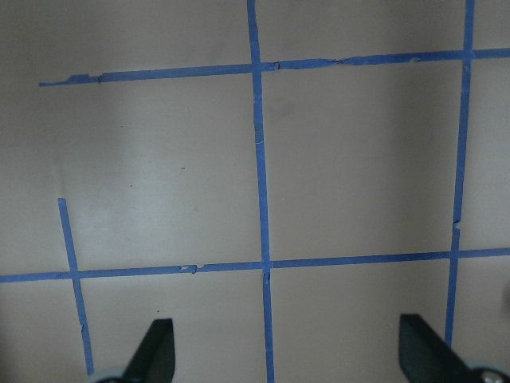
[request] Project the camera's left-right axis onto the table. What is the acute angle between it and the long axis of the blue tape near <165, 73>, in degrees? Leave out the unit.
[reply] 3
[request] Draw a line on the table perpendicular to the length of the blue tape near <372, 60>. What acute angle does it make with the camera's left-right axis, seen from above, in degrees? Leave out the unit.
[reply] 85
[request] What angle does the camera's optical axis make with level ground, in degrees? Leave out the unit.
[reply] 77
